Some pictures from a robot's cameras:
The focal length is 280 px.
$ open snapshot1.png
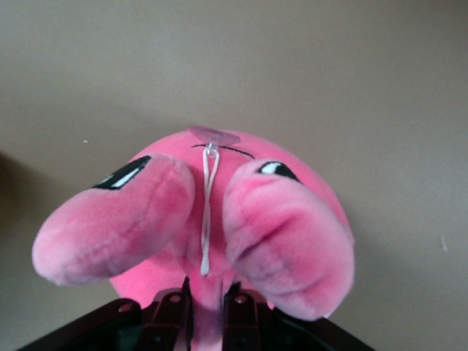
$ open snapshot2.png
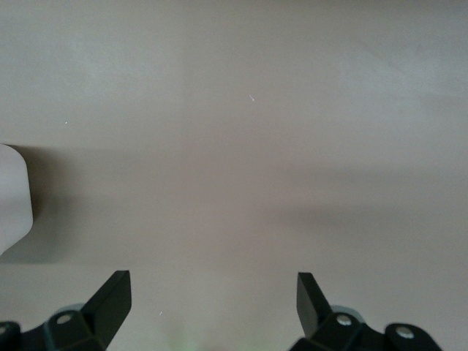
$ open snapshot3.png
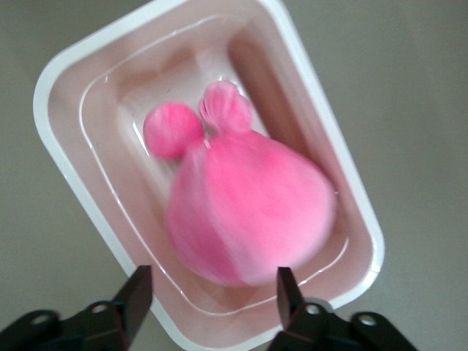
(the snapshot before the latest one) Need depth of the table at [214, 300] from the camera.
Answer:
Approximately 63.2 cm.
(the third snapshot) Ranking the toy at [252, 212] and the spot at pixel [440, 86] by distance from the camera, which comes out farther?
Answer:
The spot at pixel [440, 86].
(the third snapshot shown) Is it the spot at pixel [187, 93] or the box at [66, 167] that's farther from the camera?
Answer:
The spot at pixel [187, 93].
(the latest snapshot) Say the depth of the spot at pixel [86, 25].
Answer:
Approximately 35.9 cm.
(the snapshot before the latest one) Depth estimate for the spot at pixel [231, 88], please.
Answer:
Approximately 52.9 cm.
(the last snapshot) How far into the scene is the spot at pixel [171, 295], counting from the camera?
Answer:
Approximately 31.6 cm.
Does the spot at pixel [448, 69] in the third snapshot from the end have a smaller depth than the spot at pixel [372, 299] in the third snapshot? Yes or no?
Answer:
Yes.
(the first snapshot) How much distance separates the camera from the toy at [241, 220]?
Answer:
Approximately 10.6 cm.
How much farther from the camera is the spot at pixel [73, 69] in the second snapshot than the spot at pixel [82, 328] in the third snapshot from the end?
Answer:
41.8 cm.
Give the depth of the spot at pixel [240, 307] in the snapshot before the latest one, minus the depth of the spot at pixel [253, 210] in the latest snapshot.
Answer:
38.1 cm.
